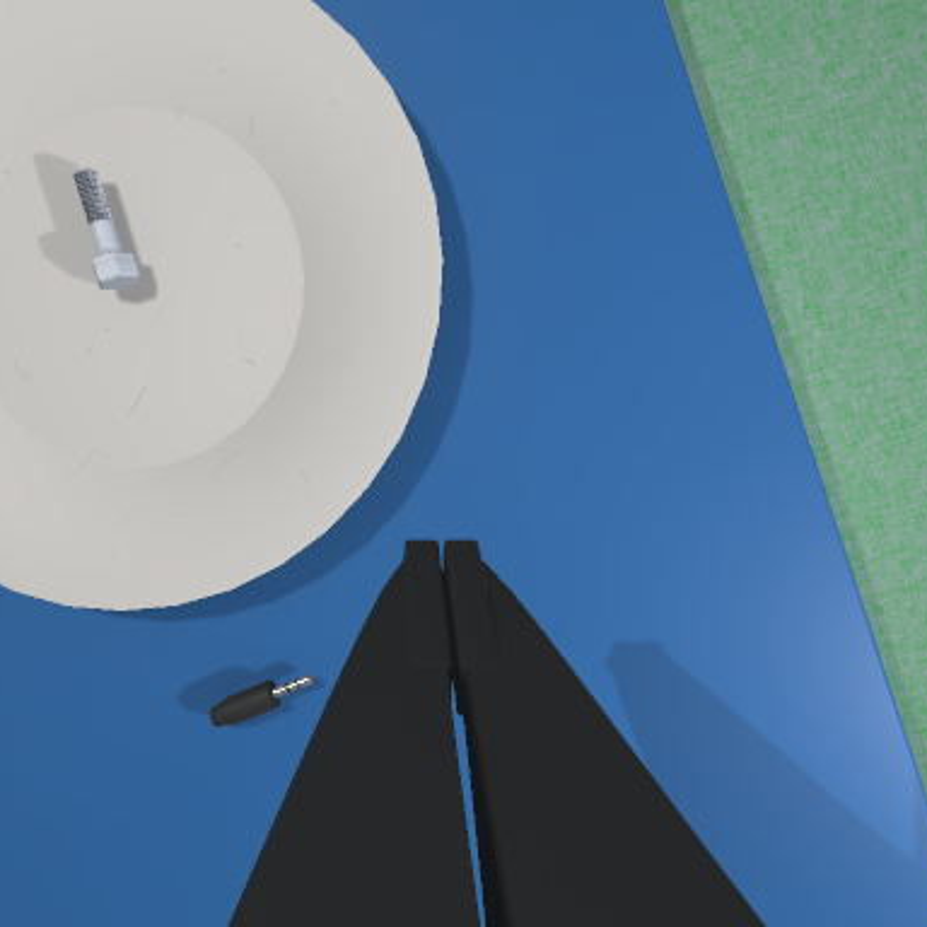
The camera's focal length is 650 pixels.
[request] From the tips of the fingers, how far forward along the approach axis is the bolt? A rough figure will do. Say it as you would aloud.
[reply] Five inches.
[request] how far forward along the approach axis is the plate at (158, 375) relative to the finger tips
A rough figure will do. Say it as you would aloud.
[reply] Four inches.
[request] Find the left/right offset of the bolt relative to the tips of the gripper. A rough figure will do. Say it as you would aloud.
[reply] Four inches left.
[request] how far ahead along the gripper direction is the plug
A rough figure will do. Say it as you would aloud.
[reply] Two inches.
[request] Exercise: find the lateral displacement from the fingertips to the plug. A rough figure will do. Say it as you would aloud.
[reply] Two inches left.
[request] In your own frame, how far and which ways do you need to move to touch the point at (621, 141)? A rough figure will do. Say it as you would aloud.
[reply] Three inches right, three inches up, five inches forward.
